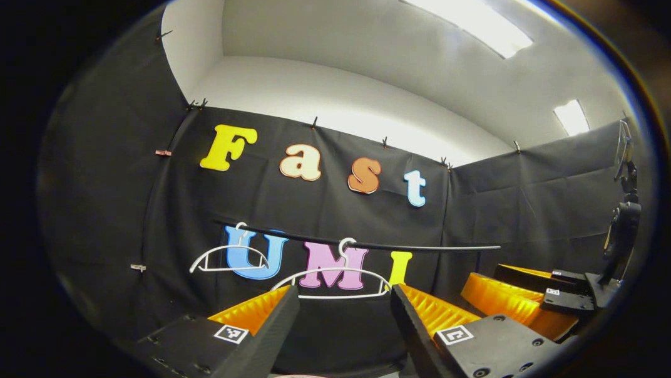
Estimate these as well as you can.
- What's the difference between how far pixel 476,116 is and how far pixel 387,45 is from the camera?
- 0.45 meters
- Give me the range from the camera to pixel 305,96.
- 1.69 meters
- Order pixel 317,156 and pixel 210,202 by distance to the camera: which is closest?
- pixel 210,202
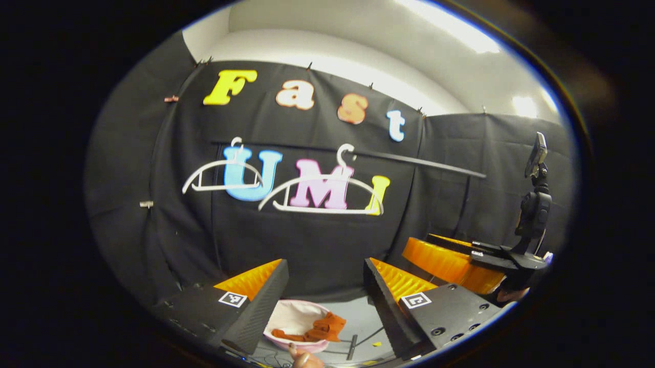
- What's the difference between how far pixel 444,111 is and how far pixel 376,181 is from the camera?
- 0.41 meters
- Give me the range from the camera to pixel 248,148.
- 0.80 meters
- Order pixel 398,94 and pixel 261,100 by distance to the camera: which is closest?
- pixel 261,100
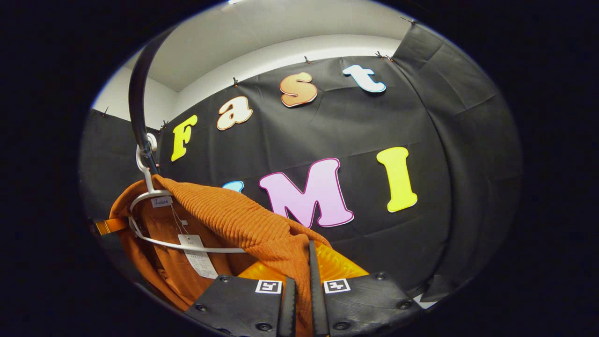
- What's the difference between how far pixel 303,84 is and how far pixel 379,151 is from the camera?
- 0.11 meters
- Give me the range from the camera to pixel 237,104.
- 0.70 meters
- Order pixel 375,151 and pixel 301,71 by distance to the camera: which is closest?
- pixel 375,151
